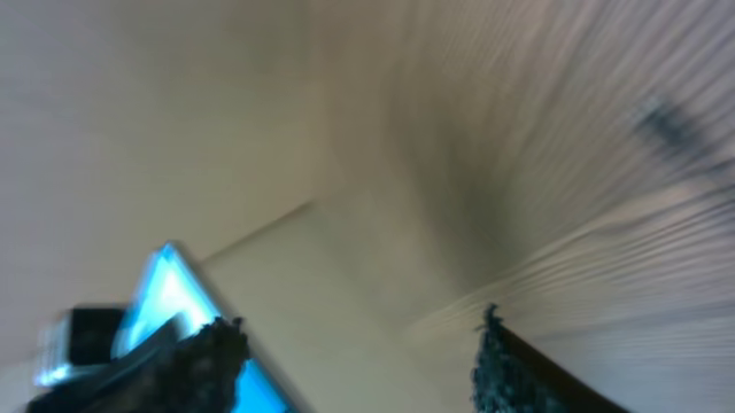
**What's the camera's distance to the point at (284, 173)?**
Somewhere near 74.2 centimeters.

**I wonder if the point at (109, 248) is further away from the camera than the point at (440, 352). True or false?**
False

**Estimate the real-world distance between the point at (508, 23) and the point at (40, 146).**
My estimate is 46.0 centimeters.

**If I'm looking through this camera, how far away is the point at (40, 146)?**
38.7 centimeters.

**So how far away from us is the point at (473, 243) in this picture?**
About 40.6 centimeters from the camera.

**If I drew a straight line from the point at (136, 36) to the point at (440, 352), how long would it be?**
Roughly 68.7 centimeters.

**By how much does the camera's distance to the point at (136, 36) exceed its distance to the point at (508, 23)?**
Looks like 12.4 centimeters.

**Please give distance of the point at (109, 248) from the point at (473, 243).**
About 56.5 centimeters.

